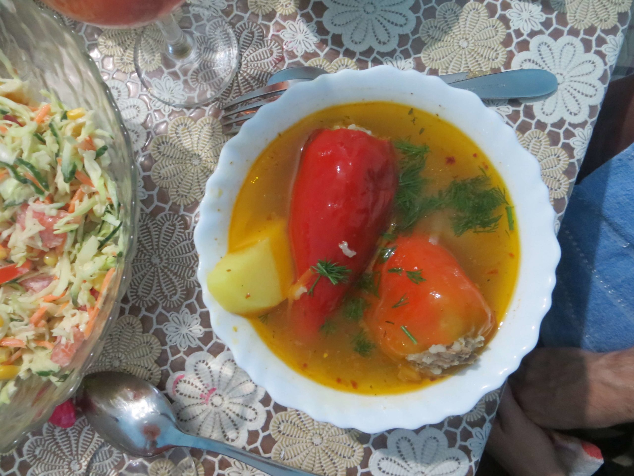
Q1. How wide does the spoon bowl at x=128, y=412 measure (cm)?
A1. 4.3 centimetres

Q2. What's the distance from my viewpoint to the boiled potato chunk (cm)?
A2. 31.4 centimetres

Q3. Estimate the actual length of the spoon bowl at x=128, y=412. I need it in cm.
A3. 6.7 centimetres

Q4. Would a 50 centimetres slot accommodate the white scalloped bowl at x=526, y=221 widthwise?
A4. Yep

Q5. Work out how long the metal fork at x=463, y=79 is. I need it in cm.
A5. 20.3 centimetres

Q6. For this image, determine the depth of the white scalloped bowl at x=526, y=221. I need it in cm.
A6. 31.5 centimetres

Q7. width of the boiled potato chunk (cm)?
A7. 3.9 centimetres

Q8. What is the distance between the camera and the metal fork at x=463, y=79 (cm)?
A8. 35.4 centimetres

